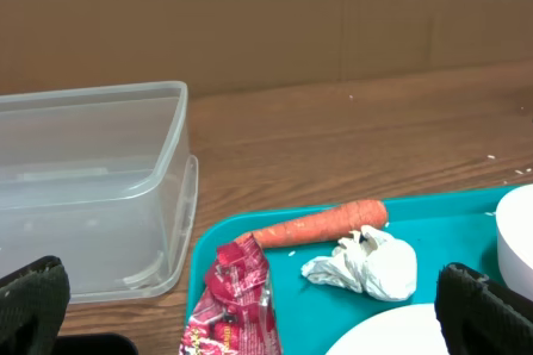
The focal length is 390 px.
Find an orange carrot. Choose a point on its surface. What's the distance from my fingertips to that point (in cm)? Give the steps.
Where the fingertips would meet: at (249, 278), depth ~ 9.5 cm
Orange carrot: at (326, 225), depth ~ 31.3 cm
Ahead = object depth - fingertip depth = 31.3 - 9.5 = 21.8 cm
Right of the fingertips ~ 5.9 cm
Down from the fingertips ~ 3.4 cm
Total distance = sqrt(ahead**2 + right**2 + down**2) = sqrt(21.8**2 + 5.9**2 + 3.4**2) = 22.8 cm
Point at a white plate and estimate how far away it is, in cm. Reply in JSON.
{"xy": [400, 331], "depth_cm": 23.8}
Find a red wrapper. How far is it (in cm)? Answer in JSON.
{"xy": [233, 324], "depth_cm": 24.3}
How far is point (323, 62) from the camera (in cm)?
61.2
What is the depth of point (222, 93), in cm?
62.1
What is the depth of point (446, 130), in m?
0.47
